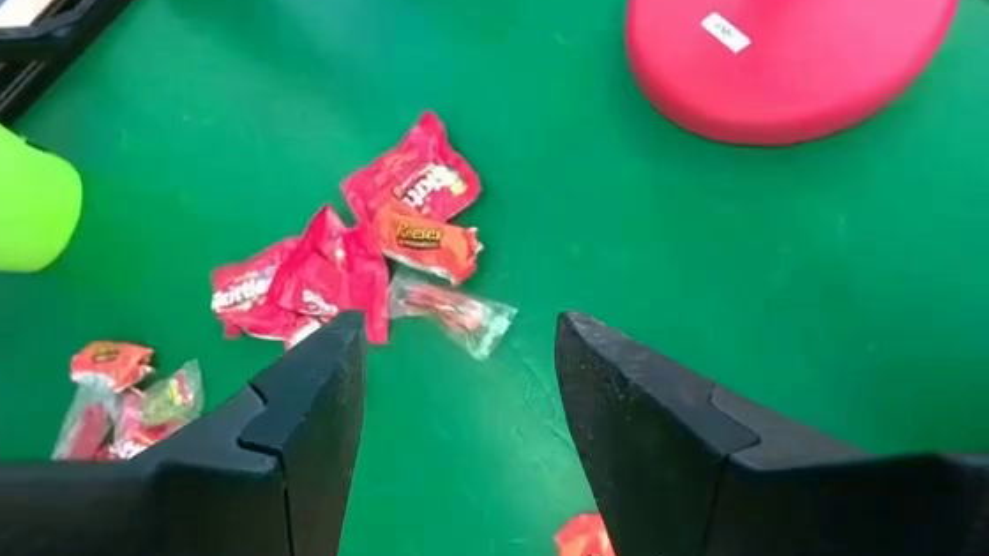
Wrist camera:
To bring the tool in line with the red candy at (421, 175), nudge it left.
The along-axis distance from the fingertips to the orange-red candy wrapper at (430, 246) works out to 22 cm.
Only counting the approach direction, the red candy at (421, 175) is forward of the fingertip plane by 26 cm.
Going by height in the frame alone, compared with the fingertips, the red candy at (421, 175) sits higher.
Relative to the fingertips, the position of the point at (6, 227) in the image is higher.
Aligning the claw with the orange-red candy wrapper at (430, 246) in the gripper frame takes 1 cm to the left and 6 cm down.
